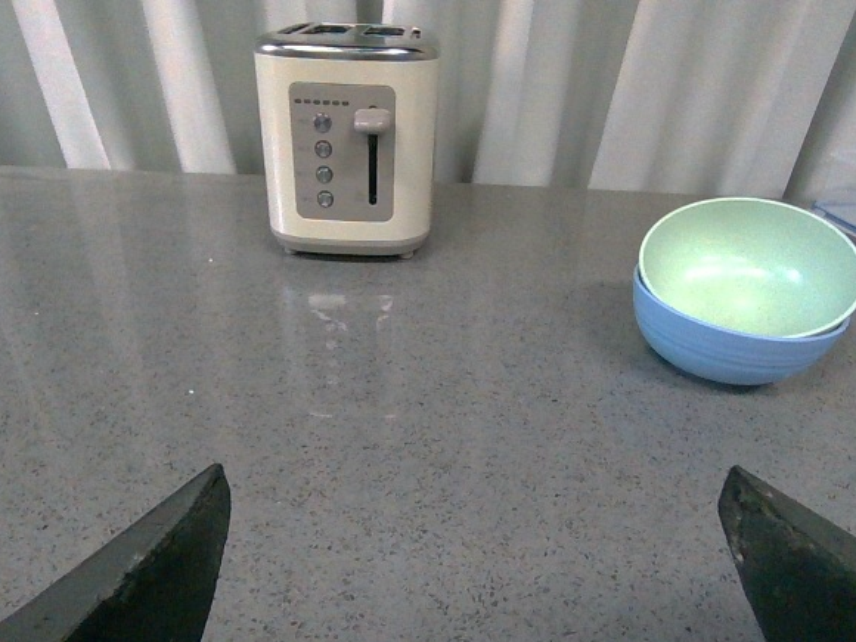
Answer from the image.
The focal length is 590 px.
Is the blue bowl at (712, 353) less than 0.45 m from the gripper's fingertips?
Yep
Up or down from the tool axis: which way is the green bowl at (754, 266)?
Down
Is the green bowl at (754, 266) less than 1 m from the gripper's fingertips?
Yep
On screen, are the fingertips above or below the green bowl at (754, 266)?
Below
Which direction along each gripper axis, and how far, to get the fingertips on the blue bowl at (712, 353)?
Right by 0.174 m, down by 0.105 m, forward by 0.236 m
